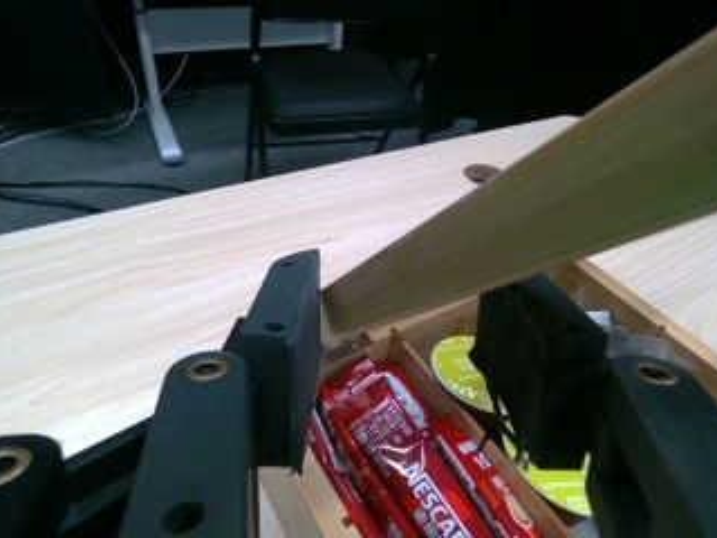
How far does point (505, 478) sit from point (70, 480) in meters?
0.180

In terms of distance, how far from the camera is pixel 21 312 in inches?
13.17

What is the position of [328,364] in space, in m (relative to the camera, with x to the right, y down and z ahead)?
(-0.015, 0.046, 0.236)

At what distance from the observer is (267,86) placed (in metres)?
1.223

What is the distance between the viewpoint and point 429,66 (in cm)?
121.4

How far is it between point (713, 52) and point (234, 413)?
0.205 ft

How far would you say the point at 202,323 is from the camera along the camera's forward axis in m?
0.342

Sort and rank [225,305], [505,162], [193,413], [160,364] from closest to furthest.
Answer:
[193,413] < [160,364] < [225,305] < [505,162]

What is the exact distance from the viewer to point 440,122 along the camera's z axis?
1749 mm

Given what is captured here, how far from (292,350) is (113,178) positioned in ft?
5.791

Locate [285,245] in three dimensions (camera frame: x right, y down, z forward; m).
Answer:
(-0.062, -0.020, 0.417)

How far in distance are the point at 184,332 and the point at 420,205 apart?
25.7 cm

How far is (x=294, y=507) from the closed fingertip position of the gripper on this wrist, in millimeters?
137

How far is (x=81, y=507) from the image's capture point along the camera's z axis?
2.41 inches

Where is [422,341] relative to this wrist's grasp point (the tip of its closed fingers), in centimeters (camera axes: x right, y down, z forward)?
(2.5, 3.2, 15.3)

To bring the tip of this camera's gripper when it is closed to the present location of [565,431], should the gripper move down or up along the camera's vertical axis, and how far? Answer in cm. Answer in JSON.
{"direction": "down", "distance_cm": 1.9}

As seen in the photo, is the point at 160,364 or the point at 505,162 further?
the point at 505,162

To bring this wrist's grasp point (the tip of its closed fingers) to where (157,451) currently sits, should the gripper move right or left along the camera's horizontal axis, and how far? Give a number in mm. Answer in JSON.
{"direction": "left", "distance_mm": 33}

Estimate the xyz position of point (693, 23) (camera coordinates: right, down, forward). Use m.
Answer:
(0.802, -0.588, 1.151)

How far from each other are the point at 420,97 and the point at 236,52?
4.614ft

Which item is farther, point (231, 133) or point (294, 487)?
point (231, 133)

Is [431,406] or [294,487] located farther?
[431,406]

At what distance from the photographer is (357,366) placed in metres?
0.239

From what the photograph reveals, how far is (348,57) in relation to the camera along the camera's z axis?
1440mm

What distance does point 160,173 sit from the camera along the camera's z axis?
5.469 feet

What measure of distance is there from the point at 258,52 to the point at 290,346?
1.148m

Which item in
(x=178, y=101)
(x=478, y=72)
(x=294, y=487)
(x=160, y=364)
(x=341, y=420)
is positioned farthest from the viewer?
(x=178, y=101)
